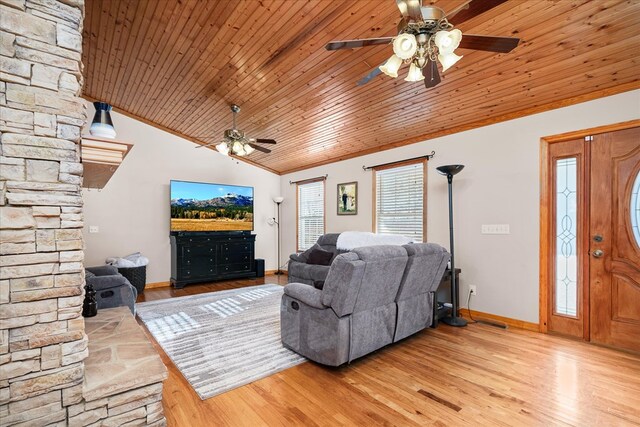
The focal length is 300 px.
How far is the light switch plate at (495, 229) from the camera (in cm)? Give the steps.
Edge pixels: (481, 229), (510, 229)
True span: about 37.1 cm
Apparent span = 510 - 481 = 29 px
Distance = focal length * true span / apparent span = 300 * 37.1 / 29 = 383.8 cm
